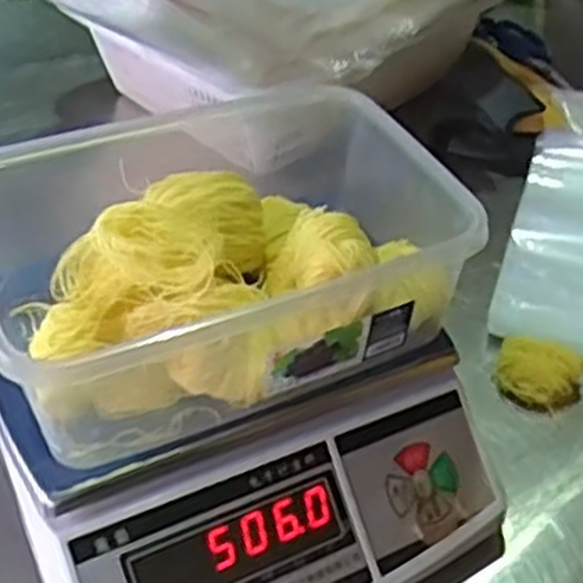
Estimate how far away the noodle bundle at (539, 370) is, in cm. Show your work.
Endpoints: (493, 373), (582, 373)
Physical size: about 6.9 cm
Apparent size = 582 - 493 = 89 px
Focal length: about 900 px
Distance = focal length * physical size / apparent size = 900 * 6.9 / 89 = 69.8 cm
